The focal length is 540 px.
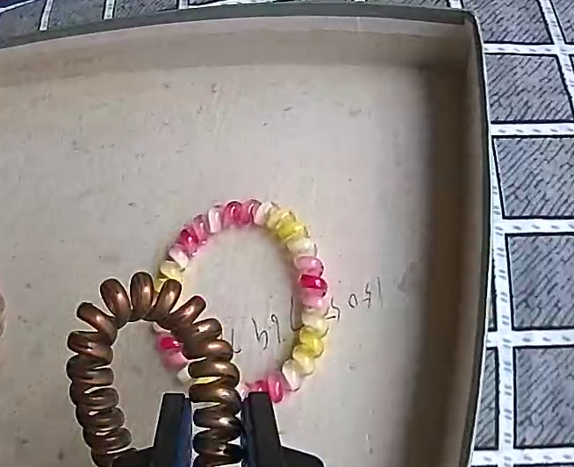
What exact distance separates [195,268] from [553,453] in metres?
0.142

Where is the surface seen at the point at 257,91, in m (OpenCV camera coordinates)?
(-0.011, -0.058, 0.218)

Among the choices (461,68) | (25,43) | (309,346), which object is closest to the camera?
(309,346)

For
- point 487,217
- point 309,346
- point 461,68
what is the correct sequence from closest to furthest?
point 487,217 < point 309,346 < point 461,68

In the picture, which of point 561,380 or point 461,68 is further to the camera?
point 461,68

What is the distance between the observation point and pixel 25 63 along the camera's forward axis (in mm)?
236

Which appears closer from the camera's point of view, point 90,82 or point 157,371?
point 157,371

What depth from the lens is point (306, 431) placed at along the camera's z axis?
16.8 cm

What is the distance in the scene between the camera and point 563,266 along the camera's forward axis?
172mm

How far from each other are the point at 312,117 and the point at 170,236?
72 mm

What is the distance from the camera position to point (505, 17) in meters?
0.211

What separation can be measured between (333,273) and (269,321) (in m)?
0.027

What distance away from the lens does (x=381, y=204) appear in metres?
0.190

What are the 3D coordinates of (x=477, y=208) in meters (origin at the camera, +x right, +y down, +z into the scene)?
(0.058, -0.008, 0.158)

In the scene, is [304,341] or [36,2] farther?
[36,2]

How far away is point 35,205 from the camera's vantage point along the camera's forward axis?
22.2cm

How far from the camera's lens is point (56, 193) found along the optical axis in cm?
22.1

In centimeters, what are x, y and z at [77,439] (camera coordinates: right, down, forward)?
(-7.7, 7.7, 18.1)

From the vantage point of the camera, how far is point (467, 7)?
216 millimetres

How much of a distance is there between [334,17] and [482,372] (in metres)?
0.133

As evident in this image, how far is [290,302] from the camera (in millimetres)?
183

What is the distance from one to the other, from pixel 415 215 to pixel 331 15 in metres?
0.079

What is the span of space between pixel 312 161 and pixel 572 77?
0.116 meters
